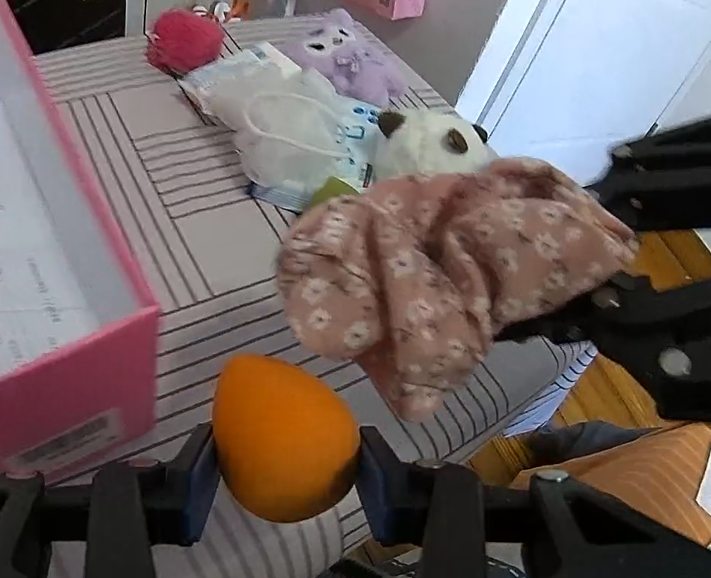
The distance between the camera and the purple plush located at x=346, y=52 comes out to 420 mm.
The distance between the camera and the orange egg-shaped sponge located at x=284, y=464 comes out to 128 mm.
The distance between the camera and the striped tablecloth located at x=159, y=160 comes out to 343 mm.
